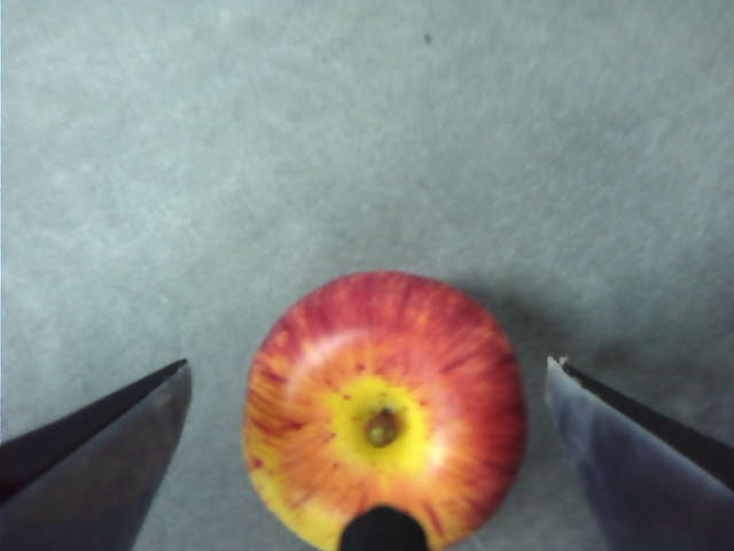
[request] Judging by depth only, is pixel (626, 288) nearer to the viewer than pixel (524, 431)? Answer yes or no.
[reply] No.
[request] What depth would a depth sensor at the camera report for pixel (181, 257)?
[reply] 20.9 cm.
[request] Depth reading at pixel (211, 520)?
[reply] 18.1 cm.
